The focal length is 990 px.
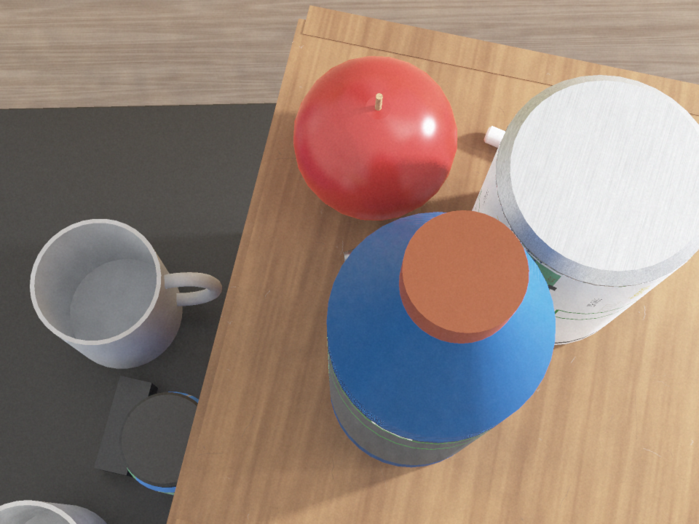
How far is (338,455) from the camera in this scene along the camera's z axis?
40.5 cm

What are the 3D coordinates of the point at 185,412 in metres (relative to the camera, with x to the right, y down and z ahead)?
(-0.107, 0.098, 0.643)

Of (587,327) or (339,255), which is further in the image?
(339,255)

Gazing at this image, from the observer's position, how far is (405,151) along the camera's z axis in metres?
0.380

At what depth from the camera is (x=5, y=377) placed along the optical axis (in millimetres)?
759

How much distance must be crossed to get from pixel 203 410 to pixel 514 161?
0.563 ft

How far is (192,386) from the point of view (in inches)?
29.87

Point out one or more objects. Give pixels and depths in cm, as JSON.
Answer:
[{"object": "can", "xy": [598, 194], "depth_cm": 32.0}, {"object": "mug", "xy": [112, 293], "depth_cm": 77.3}]

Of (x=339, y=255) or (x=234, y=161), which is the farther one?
(x=234, y=161)

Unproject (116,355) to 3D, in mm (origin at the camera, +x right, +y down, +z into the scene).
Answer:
(-167, 67, 710)

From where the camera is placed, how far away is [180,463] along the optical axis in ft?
2.079

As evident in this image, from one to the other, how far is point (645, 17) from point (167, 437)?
588mm

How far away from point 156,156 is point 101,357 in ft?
0.599

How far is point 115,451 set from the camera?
71.8 centimetres

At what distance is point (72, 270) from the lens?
2.449 ft

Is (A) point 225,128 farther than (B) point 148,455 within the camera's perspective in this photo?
Yes

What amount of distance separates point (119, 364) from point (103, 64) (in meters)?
0.363

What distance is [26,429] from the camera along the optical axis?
74.8 centimetres
